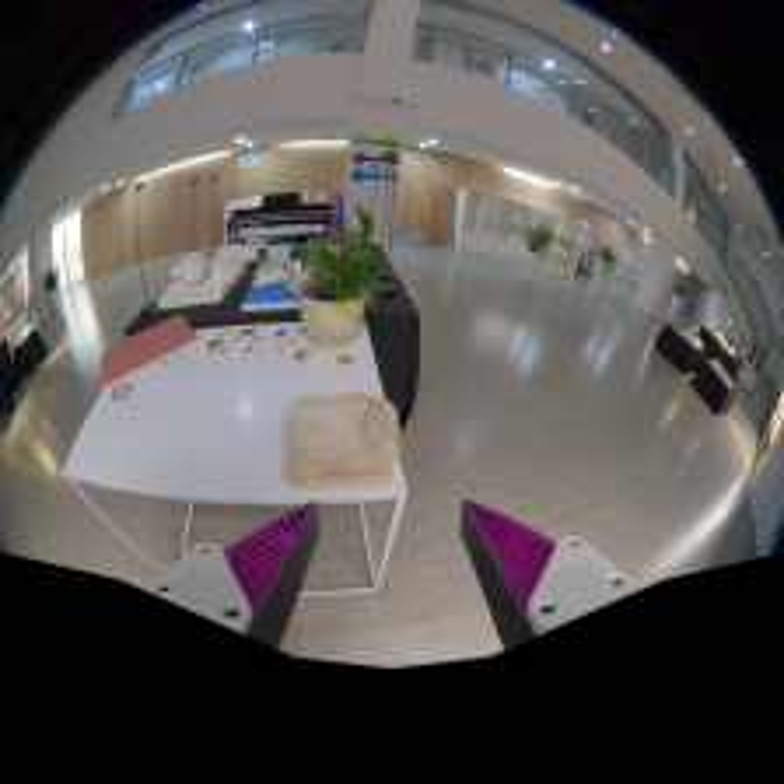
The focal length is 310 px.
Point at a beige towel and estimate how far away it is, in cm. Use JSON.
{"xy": [351, 439], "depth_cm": 55.1}
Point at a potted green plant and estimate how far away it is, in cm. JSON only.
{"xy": [344, 267], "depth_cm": 68.3}
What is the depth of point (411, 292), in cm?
350.9
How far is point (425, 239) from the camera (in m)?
5.332
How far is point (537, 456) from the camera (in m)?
1.683
